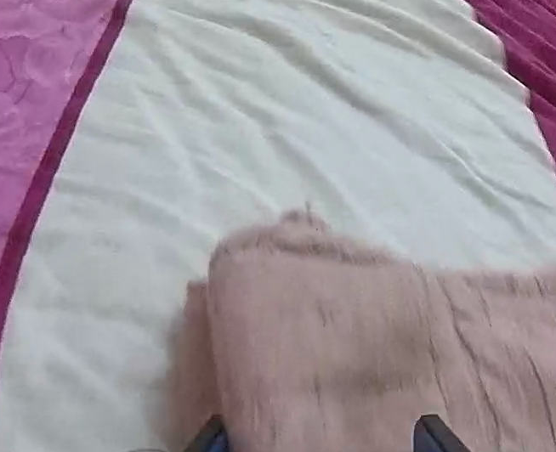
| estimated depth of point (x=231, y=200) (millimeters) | 278 |
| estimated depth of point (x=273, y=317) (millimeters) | 168 |
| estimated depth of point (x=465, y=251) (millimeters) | 312 |
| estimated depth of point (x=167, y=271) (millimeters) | 239 |
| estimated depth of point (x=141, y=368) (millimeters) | 205 |
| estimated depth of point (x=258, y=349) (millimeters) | 159 |
